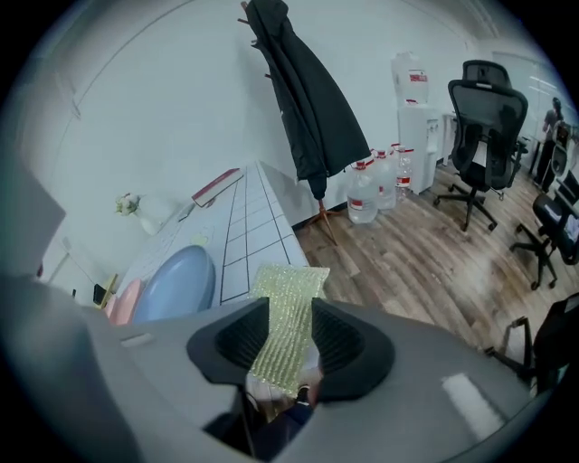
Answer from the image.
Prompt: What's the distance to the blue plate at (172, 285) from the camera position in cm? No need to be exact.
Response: The depth of the blue plate at (172, 285) is 24cm.

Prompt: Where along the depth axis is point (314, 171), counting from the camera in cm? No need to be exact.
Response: The photo places point (314, 171) at a depth of 63cm.

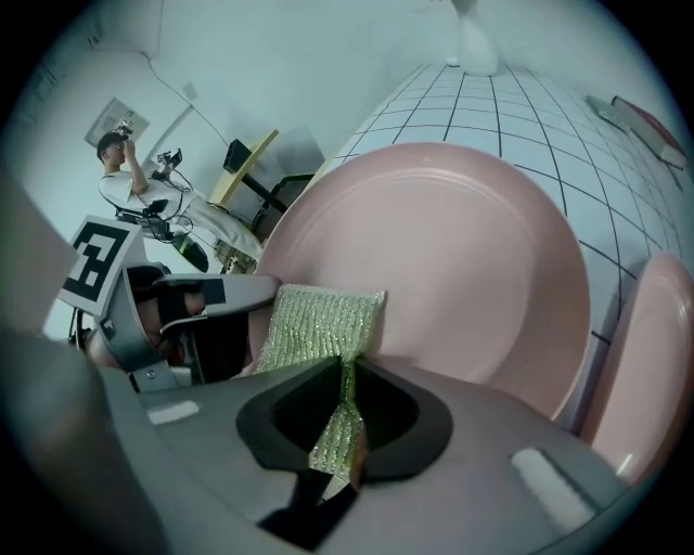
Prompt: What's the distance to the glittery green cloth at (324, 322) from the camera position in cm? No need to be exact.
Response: The depth of the glittery green cloth at (324, 322) is 12cm.

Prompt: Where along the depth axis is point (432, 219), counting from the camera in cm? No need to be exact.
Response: The photo places point (432, 219) at a depth of 12cm.

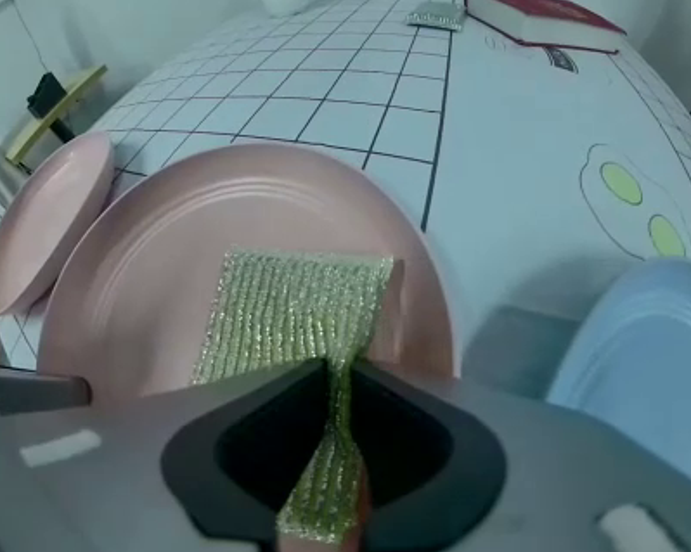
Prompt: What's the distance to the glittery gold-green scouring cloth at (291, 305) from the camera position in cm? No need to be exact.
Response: The depth of the glittery gold-green scouring cloth at (291, 305) is 12cm.

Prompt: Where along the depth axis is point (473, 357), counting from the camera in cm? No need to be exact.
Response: The photo places point (473, 357) at a depth of 13cm.

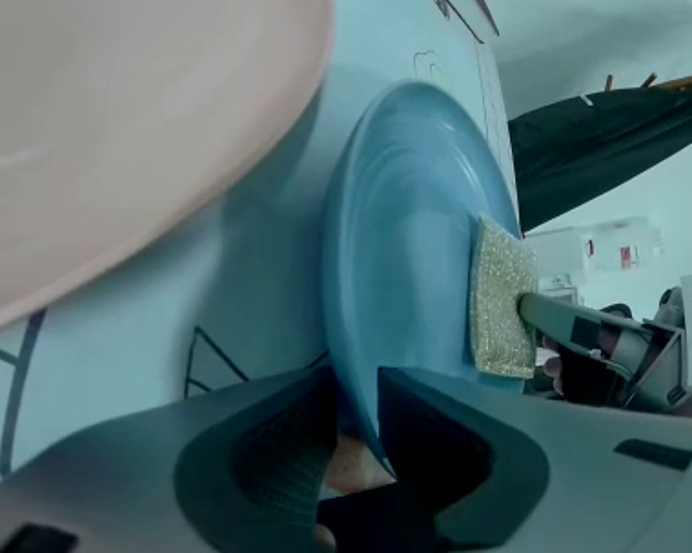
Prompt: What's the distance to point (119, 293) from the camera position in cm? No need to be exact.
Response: The depth of point (119, 293) is 7cm.

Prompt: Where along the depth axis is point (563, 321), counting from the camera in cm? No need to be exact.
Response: The photo places point (563, 321) at a depth of 17cm.

